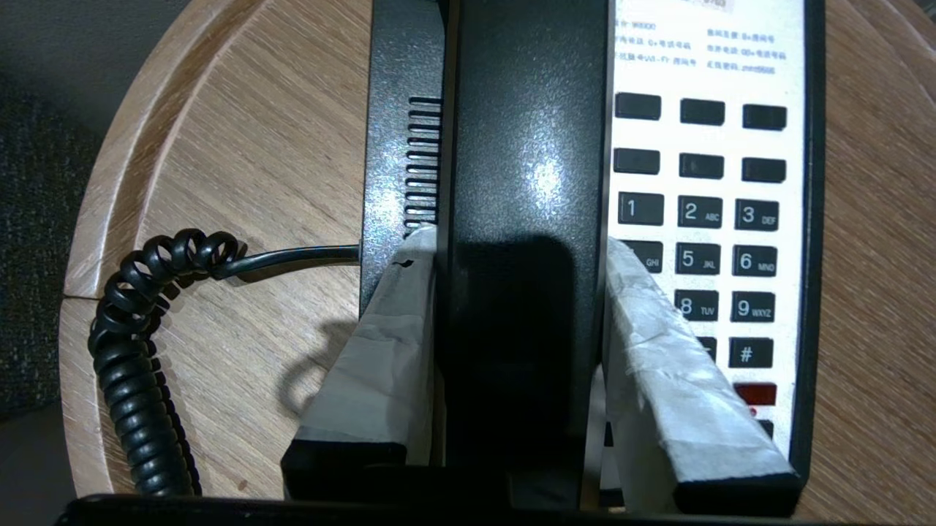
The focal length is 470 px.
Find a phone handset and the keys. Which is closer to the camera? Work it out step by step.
Phone handset: pixel (526, 183), depth ≈ 11.1 cm
Keys: pixel (702, 212), depth ≈ 15.2 cm
Depths: 11.1 < 15.2
Closer: phone handset
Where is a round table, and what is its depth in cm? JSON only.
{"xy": [242, 131], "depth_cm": 18.4}
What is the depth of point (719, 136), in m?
0.153
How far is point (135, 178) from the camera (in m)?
0.172
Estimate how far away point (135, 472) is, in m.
0.150
